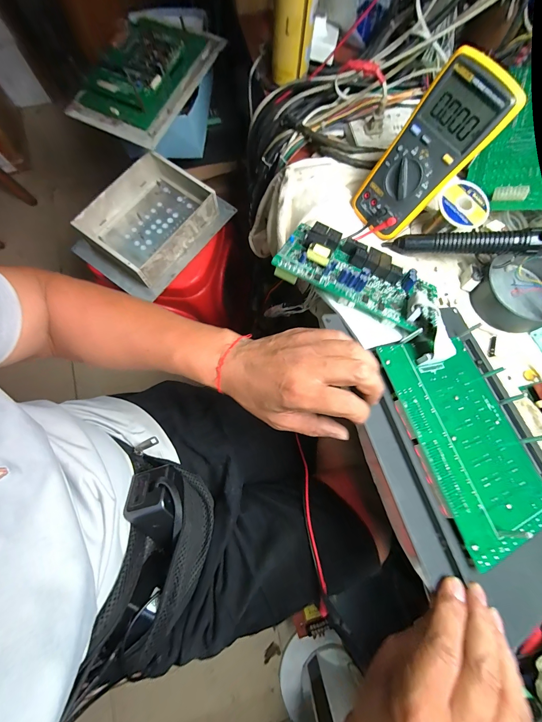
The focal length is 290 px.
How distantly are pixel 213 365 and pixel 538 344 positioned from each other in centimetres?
41.6

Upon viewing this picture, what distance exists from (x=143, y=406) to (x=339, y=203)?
41.4 centimetres

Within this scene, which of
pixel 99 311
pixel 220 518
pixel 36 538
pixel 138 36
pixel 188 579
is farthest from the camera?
pixel 138 36

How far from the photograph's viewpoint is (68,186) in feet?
3.71

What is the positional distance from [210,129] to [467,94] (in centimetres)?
58.8

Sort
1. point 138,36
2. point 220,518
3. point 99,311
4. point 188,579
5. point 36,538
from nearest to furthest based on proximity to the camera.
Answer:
point 36,538 → point 99,311 → point 188,579 → point 220,518 → point 138,36

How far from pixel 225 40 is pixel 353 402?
2.645ft

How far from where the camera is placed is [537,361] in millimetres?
374

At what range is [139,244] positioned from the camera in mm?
636

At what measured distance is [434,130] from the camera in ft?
1.07

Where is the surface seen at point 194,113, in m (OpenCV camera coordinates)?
(-0.158, -0.510, 0.596)

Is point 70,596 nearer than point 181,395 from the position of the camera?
Yes

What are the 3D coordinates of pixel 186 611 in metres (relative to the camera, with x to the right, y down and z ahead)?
(-0.104, 0.308, 0.346)

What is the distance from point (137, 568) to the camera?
0.30 metres

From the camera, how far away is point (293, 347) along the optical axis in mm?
252

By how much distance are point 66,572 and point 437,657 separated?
26.5cm

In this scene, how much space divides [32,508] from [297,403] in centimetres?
21.2

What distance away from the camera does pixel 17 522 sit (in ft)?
0.65

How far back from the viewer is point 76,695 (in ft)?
0.77

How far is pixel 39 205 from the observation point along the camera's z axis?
1157 millimetres

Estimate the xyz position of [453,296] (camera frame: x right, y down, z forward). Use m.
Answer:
(0.248, -0.087, 0.395)

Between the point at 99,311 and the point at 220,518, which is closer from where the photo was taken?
the point at 99,311
